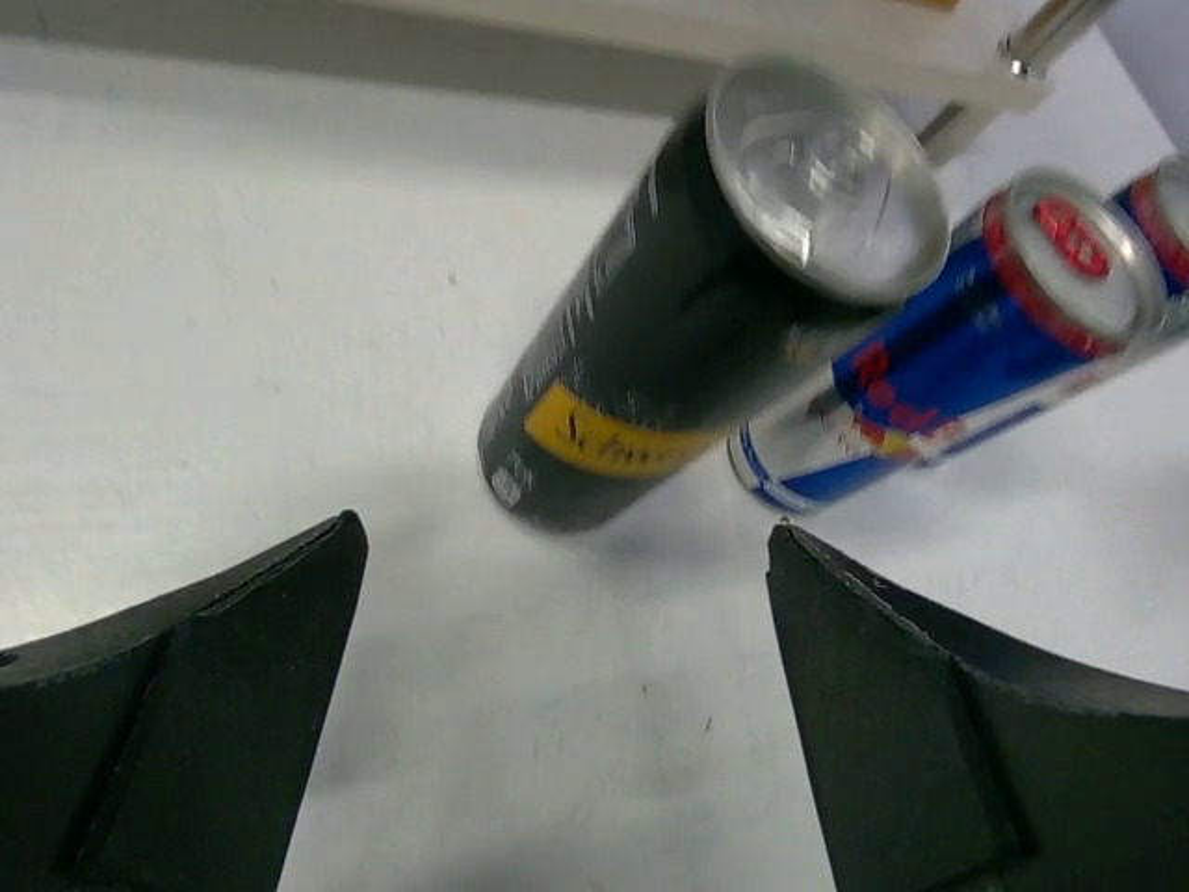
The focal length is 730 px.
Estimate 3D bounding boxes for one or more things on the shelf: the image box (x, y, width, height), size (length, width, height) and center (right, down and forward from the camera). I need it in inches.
1. black beverage can: [477, 59, 472, 472]; [2.2, 2.0, 5.7]; [0.6, -0.7, 7.5] in

